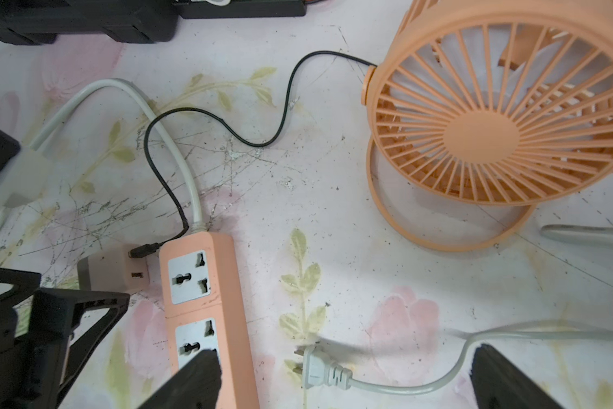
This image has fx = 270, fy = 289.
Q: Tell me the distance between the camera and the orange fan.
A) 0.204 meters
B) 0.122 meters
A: B) 0.122 meters
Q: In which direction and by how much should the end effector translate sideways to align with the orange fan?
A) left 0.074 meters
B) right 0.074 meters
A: B) right 0.074 meters
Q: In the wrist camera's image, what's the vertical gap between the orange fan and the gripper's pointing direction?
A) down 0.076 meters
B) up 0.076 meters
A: B) up 0.076 meters
